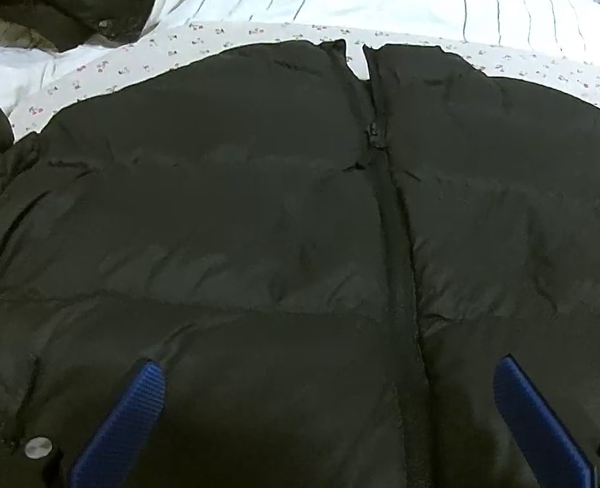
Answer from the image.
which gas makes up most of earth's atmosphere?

nitrogen

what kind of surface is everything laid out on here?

fabric bedding

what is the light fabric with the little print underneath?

a dark puffer jacket

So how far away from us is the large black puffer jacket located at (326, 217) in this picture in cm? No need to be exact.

19 cm

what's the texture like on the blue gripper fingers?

fine ridges

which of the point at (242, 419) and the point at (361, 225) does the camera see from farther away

The point at (361, 225)

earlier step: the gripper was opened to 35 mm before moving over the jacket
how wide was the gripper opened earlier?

35 mm

